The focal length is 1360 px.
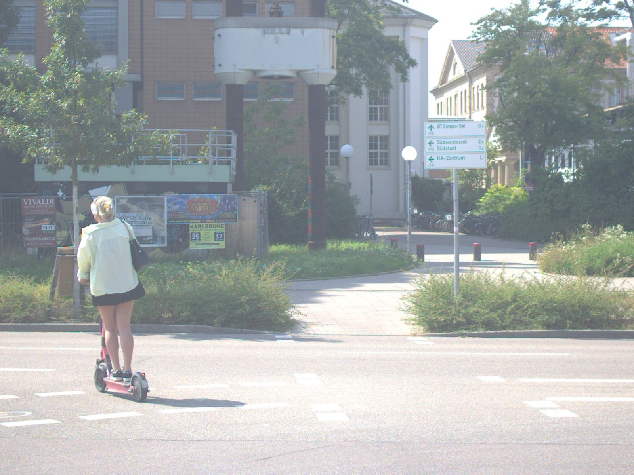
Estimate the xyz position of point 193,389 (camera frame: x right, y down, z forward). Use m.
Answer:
(-1.24, 1.52, 13.61)

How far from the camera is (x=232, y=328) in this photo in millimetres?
21685

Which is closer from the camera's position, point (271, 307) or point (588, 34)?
point (271, 307)

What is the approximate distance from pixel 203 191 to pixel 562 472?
25038mm

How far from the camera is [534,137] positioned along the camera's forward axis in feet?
196

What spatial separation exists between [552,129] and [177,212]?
97.8ft

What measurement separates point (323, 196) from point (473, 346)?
20530 millimetres

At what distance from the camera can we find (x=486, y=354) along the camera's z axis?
59.4 ft

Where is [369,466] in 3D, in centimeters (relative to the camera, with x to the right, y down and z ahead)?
(35, 150, 894)

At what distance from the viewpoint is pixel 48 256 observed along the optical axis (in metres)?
34.1

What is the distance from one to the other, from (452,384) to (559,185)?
42.9 m

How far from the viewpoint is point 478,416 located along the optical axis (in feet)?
37.4

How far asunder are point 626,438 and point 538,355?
25.0 ft

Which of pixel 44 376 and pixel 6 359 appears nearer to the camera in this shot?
pixel 44 376

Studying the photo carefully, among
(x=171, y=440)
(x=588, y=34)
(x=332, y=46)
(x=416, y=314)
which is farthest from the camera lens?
(x=588, y=34)

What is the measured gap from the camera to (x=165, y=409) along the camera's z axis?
40.0ft

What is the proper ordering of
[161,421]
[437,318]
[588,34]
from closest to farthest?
[161,421] → [437,318] → [588,34]

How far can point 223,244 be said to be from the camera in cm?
3249

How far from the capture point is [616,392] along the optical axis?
43.8 ft

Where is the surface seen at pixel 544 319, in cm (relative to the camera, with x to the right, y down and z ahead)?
(359, 129, 2136)

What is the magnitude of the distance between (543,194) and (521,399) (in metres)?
45.9

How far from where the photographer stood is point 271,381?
14.5 metres

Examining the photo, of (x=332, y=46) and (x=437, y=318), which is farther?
(x=332, y=46)
